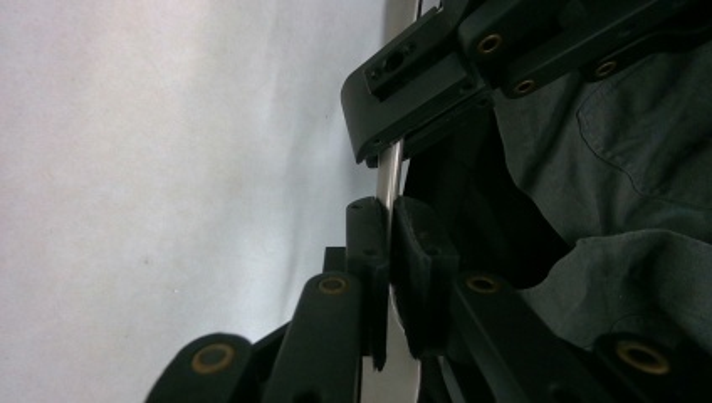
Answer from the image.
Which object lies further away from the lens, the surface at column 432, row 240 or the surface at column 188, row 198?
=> Probably the surface at column 188, row 198.
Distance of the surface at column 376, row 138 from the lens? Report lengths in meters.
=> 0.089 m from the camera.
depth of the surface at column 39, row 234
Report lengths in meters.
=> About 0.113 m from the camera.
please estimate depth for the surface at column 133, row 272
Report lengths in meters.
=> The surface at column 133, row 272 sits about 0.121 m away.
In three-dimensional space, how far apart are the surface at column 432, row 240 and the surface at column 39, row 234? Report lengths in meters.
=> Best guess: 0.120 m.
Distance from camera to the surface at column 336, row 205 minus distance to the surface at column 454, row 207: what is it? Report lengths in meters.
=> Roughly -0.070 m.
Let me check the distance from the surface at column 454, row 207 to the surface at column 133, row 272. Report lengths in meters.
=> That's roughly 0.161 m.
